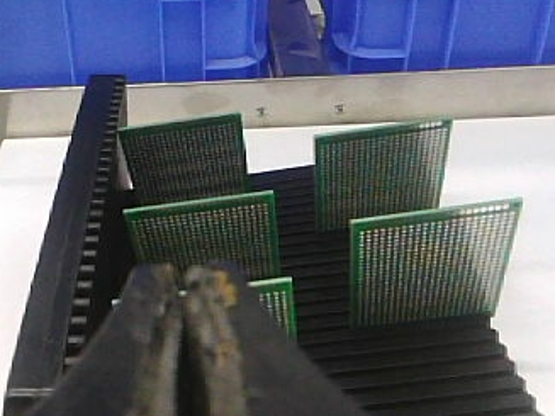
Query: How far away from the viewer does point column 194, row 304 sit? [centimeters]
Result: 10.4
Query: Which object lies further away from the lens, point column 493, row 331 or point column 270, row 399?
Result: point column 493, row 331
Query: Need to know if point column 179, row 238 is further from the camera than point column 211, row 155. Return a boolean.
Result: false
Query: If I'm looking through this camera, how far away is point column 223, row 223? [centimeters]
Result: 33.9
Query: From where this photo was taken, how far away is point column 448, row 55? [centimeters]
Result: 59.4
Query: How much distance lies between point column 211, row 155 and point column 270, row 399, point to point? [centimeters]
Result: 33.1
